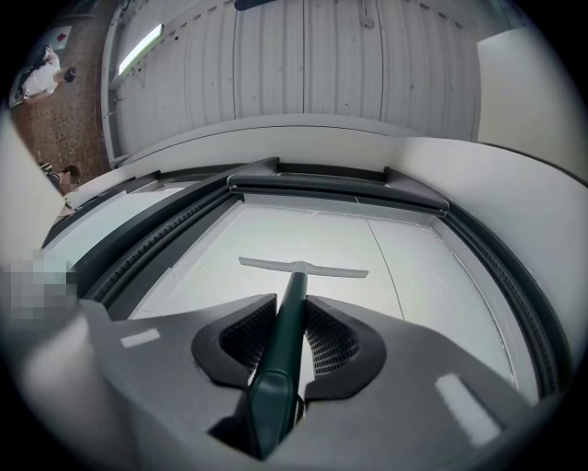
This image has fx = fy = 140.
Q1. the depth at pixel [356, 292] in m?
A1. 0.220 m

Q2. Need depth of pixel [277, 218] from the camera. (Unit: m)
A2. 0.422 m

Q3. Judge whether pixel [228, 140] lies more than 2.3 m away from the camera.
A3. no

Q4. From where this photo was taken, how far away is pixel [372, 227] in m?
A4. 0.390 m

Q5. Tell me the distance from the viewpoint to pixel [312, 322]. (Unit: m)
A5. 0.092 m

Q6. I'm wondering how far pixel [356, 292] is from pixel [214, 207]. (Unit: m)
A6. 0.410 m

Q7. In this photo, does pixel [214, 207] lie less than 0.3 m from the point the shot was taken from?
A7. no

